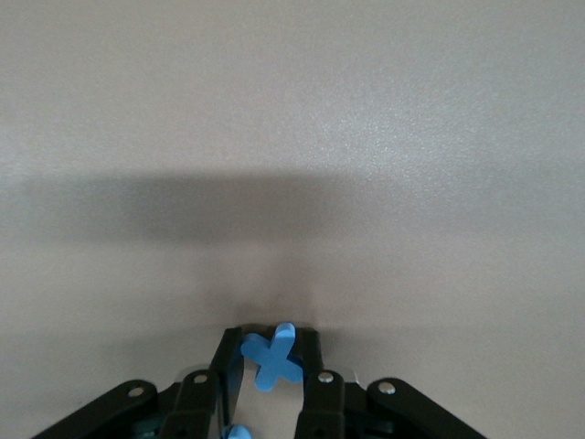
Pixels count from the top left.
### Please compare the point at column 544, row 416 and the point at column 317, row 390 and say which is nearer to the camera. Return JSON.
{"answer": "point at column 317, row 390"}

### Tell me the distance from the camera to the point at column 355, row 80. Report lengths in centimeters. Round it. Return JSON.
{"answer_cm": 14}

### What is the true 3D distance from the point at column 544, row 416 to the point at column 317, row 390 in centimeters? Round it. Return JSON.
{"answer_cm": 12}

### Looking at this photo, what's the depth of the point at column 401, row 90 in centimeters? Round it. Return JSON.
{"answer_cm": 14}

### What's the distance between the point at column 336, row 122 and the point at column 277, row 230 in centimeters? Round it. Return JSON.
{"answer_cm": 5}

### Could you estimate how far the point at column 519, row 41 is from the camera in centimeters? Round it. Return JSON.
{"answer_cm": 14}

### I want to know how far the point at column 277, row 230 is from the camera. Report lengths in centimeters. Round it. Return JSON.
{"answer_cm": 15}

### what is distance of the point at column 336, row 122 to the camera
Report lengths in centimeters. Round it. Return JSON.
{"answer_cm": 14}

